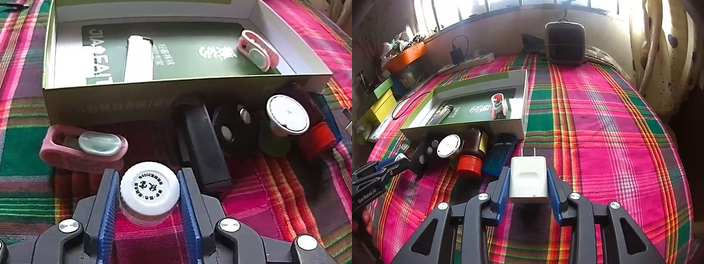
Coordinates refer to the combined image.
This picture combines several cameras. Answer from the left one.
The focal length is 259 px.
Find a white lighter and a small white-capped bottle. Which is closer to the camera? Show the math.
White lighter: at (138, 57), depth: about 20.5 cm
Small white-capped bottle: at (149, 189), depth: about 11.0 cm
Compare the depths: 11.0 < 20.5
Answer: small white-capped bottle
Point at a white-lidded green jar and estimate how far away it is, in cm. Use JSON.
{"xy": [286, 113], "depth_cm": 15.6}
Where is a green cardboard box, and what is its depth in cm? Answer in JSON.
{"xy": [146, 103], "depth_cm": 16.0}
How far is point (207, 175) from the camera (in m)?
0.127
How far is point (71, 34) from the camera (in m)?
0.238
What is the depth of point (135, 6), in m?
0.261
